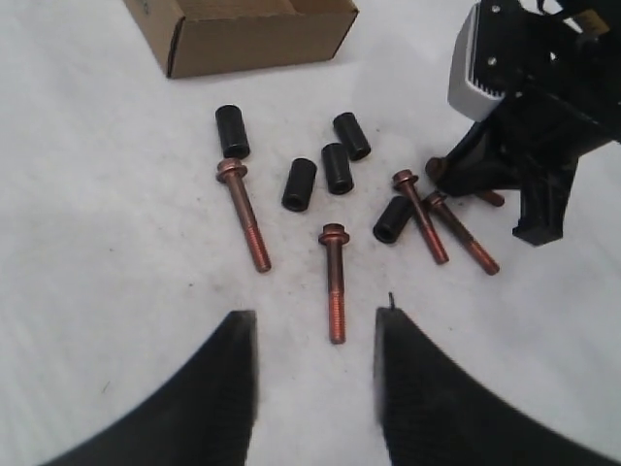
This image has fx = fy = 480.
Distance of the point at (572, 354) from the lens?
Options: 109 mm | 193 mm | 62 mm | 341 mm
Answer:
341 mm
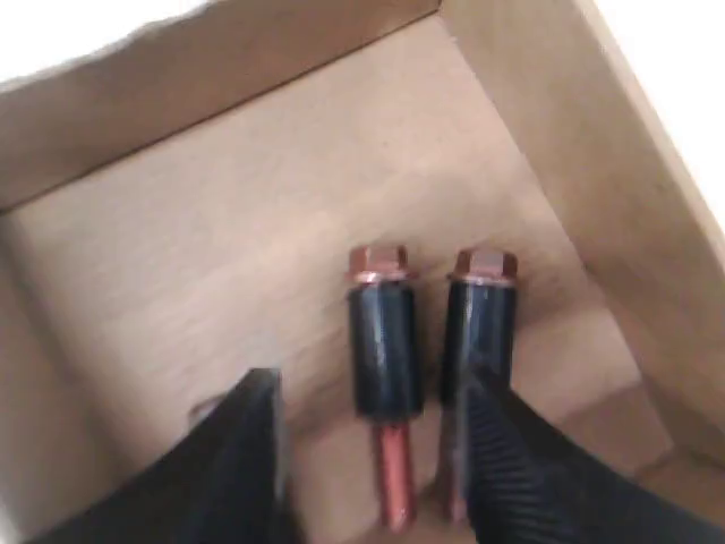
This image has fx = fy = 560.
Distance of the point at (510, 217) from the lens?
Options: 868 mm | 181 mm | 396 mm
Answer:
181 mm
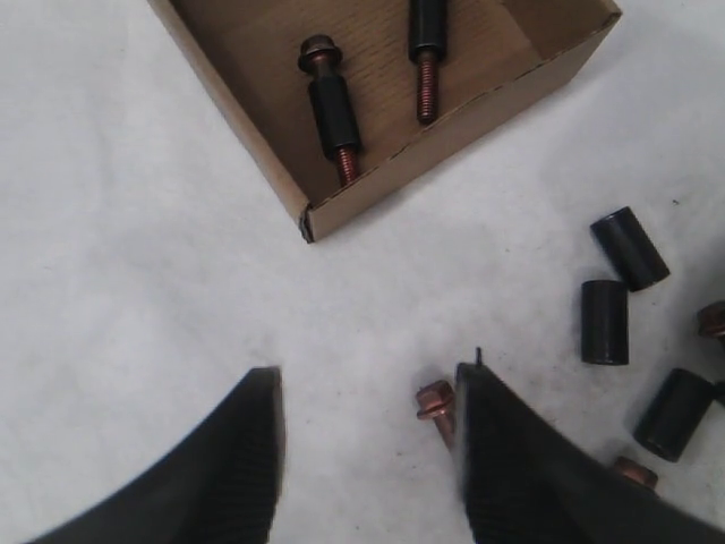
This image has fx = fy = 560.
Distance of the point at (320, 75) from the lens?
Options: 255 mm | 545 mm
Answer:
255 mm
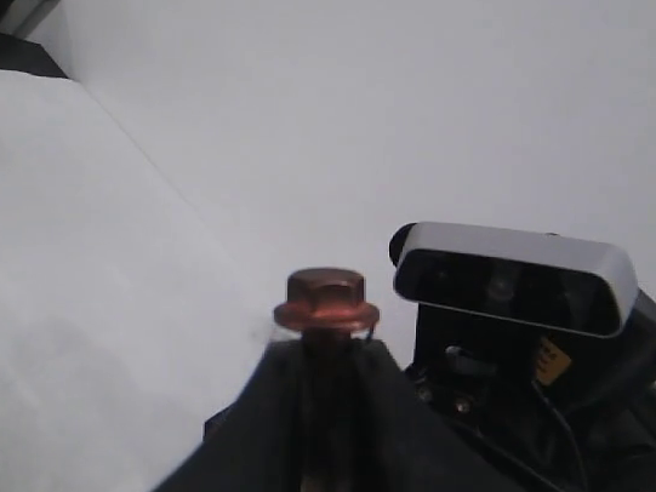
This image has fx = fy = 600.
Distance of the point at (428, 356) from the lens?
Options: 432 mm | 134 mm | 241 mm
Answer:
241 mm
